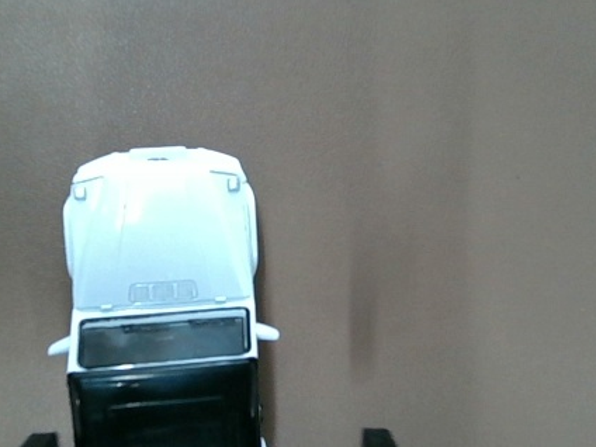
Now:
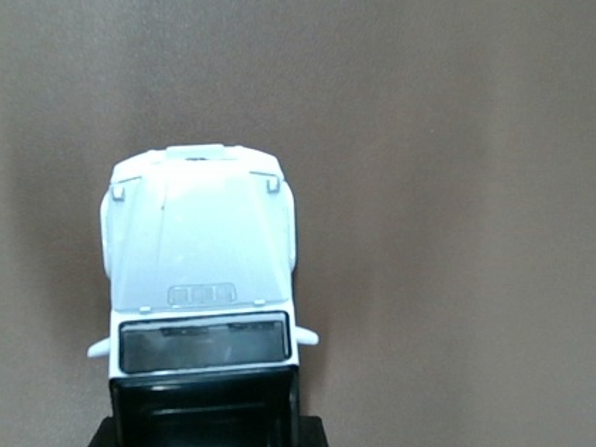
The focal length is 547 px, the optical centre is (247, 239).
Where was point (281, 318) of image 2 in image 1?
moved
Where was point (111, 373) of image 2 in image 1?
moved
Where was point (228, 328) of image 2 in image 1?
moved
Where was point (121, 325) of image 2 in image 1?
moved
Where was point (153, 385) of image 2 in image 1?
moved
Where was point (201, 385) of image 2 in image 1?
moved
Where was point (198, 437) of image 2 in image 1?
moved
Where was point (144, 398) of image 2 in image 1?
moved
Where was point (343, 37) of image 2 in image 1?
out of view
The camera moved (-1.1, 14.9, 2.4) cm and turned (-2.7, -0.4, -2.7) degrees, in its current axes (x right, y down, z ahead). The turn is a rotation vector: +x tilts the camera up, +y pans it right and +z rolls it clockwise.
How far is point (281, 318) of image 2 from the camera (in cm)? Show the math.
Match in image 1: it moved, so can't triangulate
Depth by eye ≈ 13.6 cm
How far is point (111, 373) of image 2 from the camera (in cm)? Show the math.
Match in image 1: it moved, so can't triangulate
Depth by eye ≈ 12.7 cm
